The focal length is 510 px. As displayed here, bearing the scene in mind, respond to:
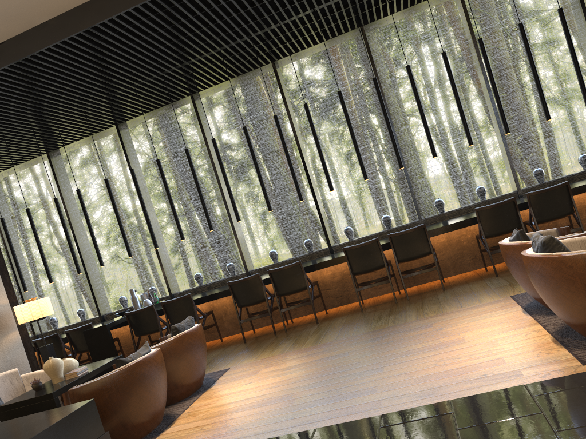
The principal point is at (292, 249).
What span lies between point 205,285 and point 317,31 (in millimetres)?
4562

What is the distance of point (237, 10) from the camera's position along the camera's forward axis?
630 cm

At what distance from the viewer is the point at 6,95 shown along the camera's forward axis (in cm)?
649

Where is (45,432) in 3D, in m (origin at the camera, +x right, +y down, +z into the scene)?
(-1.40, 1.04, 2.87)

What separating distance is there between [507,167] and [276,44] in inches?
157

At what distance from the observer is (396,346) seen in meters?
4.27

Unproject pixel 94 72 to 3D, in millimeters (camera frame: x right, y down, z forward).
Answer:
(-2626, -2334, 6689)

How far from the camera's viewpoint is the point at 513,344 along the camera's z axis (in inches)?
135

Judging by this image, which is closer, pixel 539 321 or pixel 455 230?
pixel 539 321

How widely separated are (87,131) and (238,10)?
3923 millimetres

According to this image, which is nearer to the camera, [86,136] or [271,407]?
[271,407]

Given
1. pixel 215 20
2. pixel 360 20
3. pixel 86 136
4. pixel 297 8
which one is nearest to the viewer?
pixel 215 20

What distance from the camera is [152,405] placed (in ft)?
12.9

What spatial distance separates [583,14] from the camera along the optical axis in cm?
720

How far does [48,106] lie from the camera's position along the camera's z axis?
7.25 m

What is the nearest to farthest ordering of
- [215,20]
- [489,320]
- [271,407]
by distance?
1. [271,407]
2. [489,320]
3. [215,20]

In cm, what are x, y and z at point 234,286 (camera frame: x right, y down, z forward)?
(-76, 48, 663)

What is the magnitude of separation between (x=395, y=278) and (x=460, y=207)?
2.07 m

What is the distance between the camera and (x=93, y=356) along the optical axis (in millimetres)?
6837

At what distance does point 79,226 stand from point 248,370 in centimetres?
578

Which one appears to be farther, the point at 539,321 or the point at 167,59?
the point at 167,59

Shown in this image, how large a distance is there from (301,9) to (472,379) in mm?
5476

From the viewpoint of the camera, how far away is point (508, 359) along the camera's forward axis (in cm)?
320
